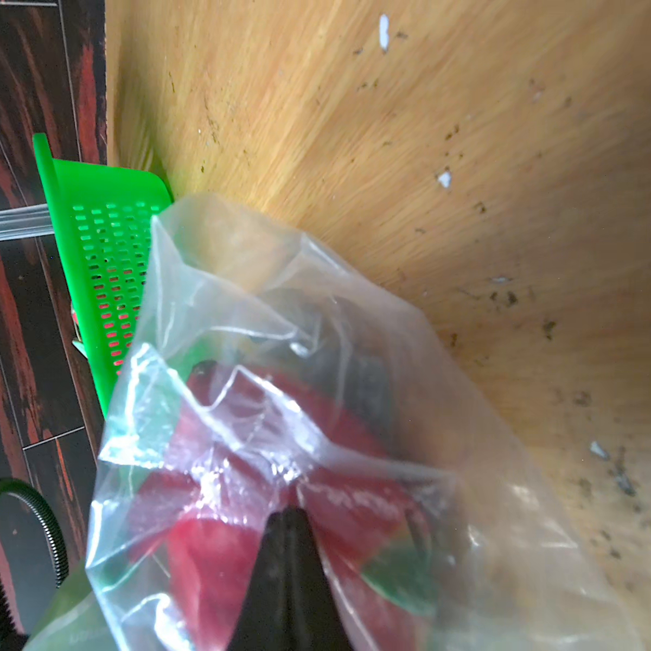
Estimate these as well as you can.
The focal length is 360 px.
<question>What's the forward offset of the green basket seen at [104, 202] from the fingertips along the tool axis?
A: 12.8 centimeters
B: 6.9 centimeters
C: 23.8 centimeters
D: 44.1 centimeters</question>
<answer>C</answer>
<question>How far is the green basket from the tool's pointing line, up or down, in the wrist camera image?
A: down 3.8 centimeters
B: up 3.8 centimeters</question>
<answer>B</answer>
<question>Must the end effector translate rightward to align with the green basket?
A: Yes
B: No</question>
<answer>B</answer>
